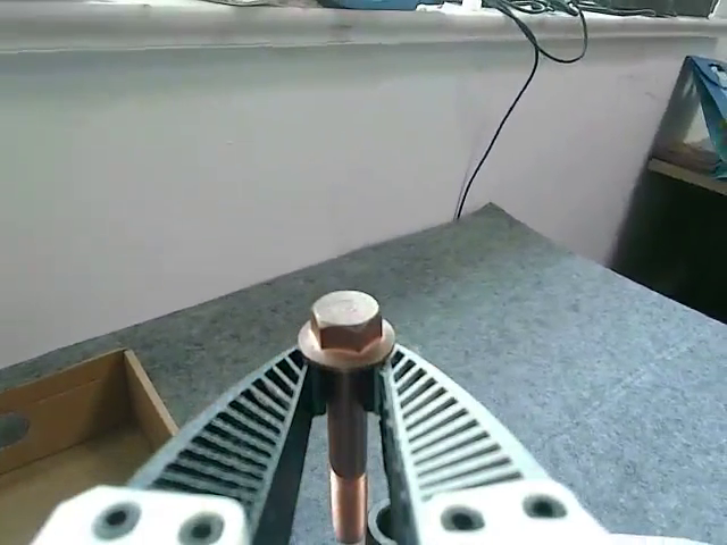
the spot at [35, 178] camera depth (metres):
0.350
sensor-to-spot at [316, 269] distance (metres):
0.567
sensor-to-spot at [662, 341] distance (metres):
0.510
depth separation the spot at [541, 500] to the spot at [379, 17] (metres):
0.371
depth reading for the spot at [537, 134] (metres):
0.741
